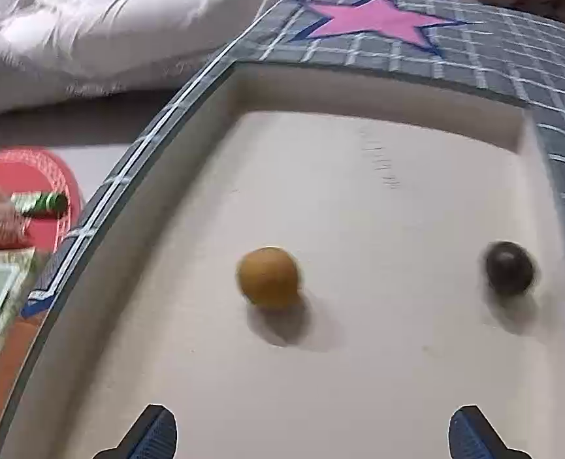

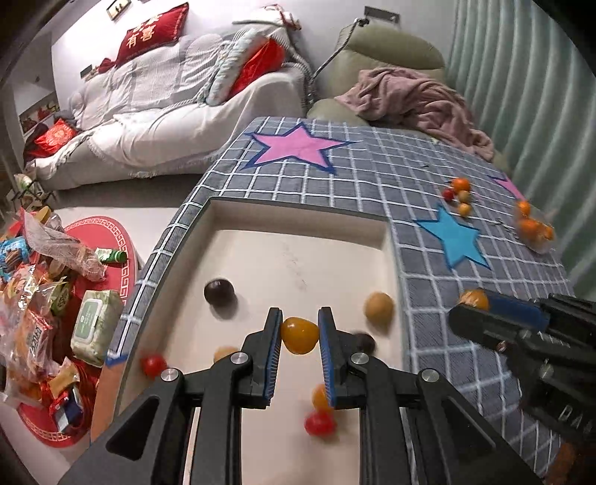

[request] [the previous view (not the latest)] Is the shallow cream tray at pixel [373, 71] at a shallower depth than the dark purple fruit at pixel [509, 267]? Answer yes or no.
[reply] no
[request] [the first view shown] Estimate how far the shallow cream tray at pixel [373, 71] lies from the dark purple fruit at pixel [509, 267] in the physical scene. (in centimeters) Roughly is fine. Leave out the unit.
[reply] 17
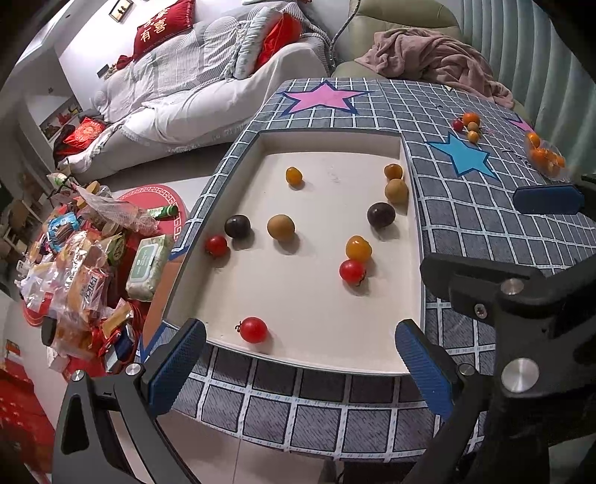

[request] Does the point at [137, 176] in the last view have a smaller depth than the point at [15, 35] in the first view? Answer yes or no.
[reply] no
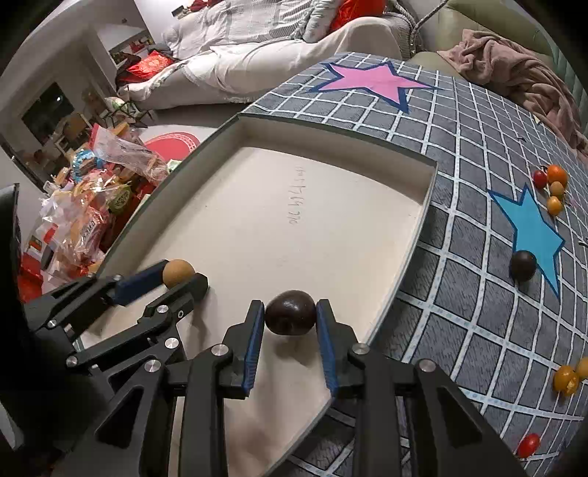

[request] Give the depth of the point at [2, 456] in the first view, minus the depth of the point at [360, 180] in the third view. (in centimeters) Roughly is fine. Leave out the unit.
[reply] -16
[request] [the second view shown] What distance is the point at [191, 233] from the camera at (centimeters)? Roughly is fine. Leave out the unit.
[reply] 22
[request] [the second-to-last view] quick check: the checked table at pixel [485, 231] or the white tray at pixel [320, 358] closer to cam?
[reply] white tray
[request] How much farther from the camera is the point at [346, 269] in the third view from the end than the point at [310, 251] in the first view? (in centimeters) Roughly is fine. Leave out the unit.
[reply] 4
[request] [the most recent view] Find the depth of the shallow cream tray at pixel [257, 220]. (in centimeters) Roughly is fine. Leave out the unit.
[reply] 18
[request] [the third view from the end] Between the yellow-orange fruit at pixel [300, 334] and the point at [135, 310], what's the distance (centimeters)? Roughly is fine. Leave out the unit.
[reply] 18
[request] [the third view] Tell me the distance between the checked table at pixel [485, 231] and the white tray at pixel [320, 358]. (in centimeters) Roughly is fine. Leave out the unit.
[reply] 23
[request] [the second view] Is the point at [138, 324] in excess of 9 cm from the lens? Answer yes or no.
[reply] yes
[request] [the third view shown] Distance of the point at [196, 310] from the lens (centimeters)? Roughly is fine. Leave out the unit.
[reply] 21
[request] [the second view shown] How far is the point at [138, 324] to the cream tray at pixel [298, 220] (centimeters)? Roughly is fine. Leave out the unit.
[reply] 20
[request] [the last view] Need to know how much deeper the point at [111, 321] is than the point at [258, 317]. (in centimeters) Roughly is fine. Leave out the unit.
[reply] 6
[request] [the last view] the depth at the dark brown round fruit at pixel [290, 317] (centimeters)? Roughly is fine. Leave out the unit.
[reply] 11
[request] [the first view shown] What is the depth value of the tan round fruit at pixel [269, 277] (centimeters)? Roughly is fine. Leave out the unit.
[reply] 16
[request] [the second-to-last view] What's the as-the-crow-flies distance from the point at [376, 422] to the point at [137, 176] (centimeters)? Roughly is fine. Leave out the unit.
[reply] 209
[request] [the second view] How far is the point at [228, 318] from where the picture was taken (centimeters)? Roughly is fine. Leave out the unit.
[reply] 19
